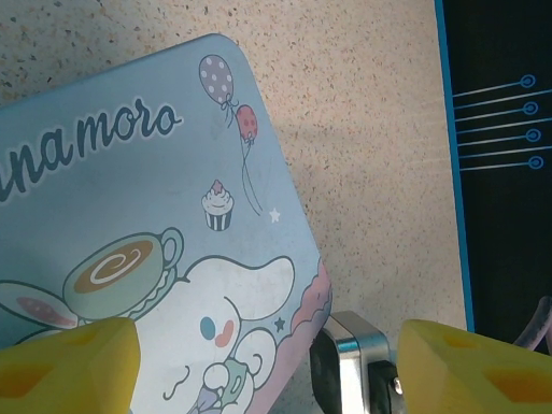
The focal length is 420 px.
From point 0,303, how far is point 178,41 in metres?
0.175

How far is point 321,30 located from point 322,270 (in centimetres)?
23.1

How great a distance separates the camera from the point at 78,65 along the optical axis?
179 millimetres

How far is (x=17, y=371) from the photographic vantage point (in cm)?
7.0

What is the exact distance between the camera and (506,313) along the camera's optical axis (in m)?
0.606

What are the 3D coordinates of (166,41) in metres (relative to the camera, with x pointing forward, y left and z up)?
(0.217, 0.059, 0.088)

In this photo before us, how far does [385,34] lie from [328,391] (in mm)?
372

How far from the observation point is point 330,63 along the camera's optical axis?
346mm

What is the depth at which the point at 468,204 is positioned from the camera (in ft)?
2.052

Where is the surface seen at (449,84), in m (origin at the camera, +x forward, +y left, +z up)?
(0.614, -0.255, 0.181)

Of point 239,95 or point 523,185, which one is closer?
point 239,95

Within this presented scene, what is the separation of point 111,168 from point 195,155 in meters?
0.029

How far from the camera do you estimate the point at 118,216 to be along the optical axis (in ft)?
0.359

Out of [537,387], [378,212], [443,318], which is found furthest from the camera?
[443,318]

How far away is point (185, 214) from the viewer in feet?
0.416

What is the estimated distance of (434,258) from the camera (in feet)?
1.649

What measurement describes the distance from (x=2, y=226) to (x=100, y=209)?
23 mm

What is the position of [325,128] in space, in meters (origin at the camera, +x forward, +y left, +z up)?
(0.333, -0.039, 0.063)

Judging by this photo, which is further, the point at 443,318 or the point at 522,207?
the point at 522,207

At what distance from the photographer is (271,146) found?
0.161 m

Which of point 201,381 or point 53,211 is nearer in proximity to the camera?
point 53,211

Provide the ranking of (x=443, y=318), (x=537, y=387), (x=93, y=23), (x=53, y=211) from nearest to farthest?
(x=537, y=387) → (x=53, y=211) → (x=93, y=23) → (x=443, y=318)

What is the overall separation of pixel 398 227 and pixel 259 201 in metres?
0.306
